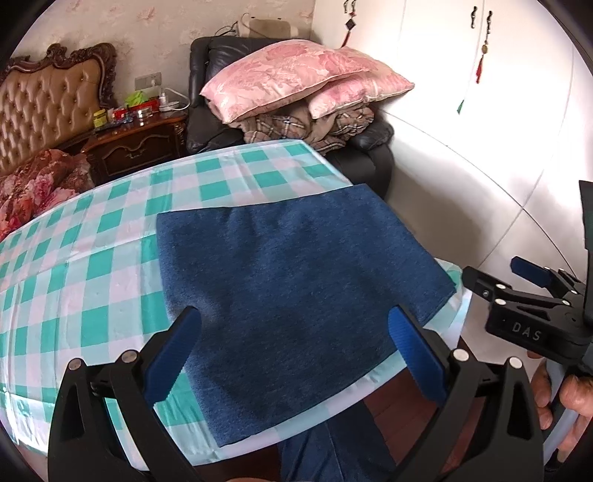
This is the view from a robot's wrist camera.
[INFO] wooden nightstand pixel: [136, 145]
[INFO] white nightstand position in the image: not visible
